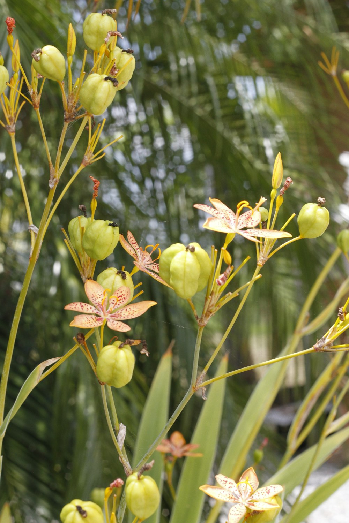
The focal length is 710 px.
the green seed pod @ (203, 265) depth (from camera) (inches):
14
the orange spotted flower @ (238, 220) depth (from camera) (inches):
15
point (211, 301) depth (from camera) (inches):
14
the speckled petal @ (132, 310) depth (from camera) (inches):
14
the unripe seed capsule @ (116, 365) depth (from camera) (inches):
13
